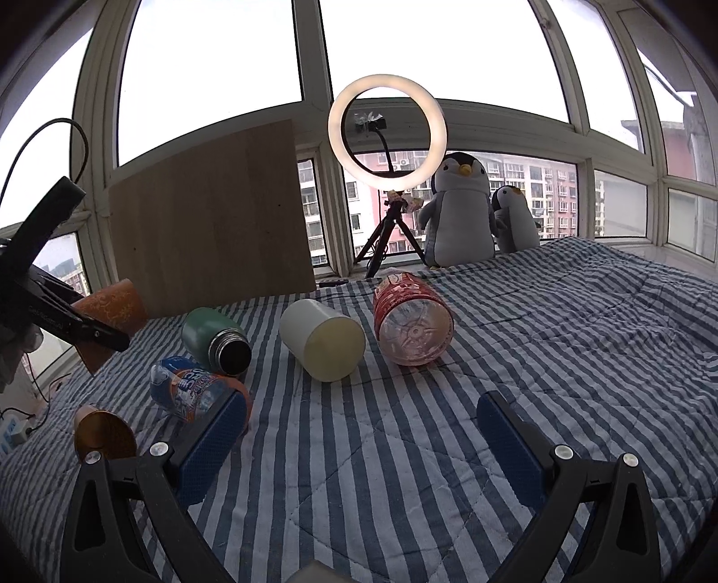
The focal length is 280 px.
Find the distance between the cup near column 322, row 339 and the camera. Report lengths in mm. 279
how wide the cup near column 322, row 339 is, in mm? 68
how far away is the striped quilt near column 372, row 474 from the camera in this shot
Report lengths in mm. 181
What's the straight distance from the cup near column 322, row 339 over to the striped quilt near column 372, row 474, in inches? 5.7
